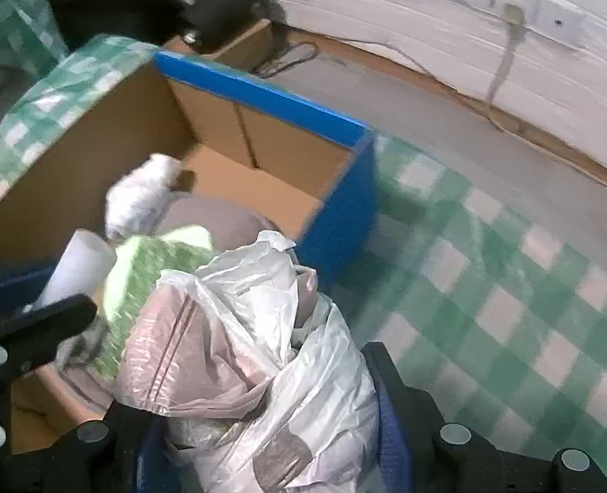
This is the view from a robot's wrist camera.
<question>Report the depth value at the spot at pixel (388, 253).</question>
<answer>32.4 centimetres</answer>
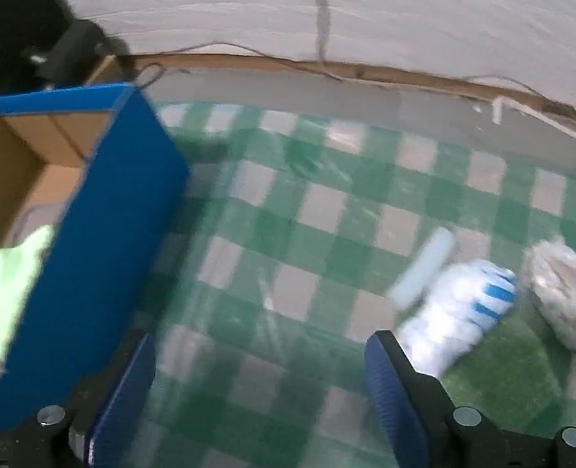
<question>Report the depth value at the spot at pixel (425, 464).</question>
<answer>6.7 centimetres</answer>
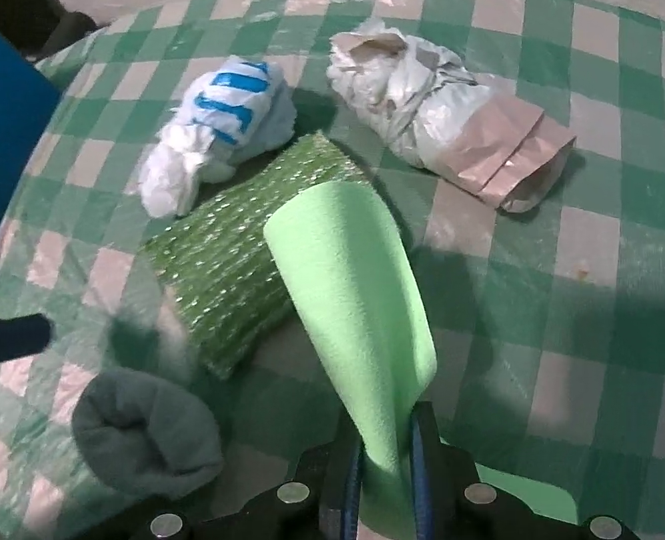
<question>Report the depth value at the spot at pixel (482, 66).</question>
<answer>19.4 centimetres</answer>
